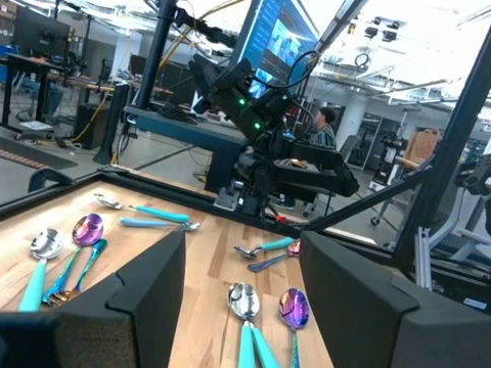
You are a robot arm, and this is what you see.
**Which way would you flick the teal handle seen at (28,303), right or left from the camera's view, to shrink its gap to the iridescent purple spoon seen at (294,305)?**
right

**To reach the silver spoon seen at (241,297) starting at the teal handle seen at (28,303), which would be the wrong way to move in the image, right or left?**
left

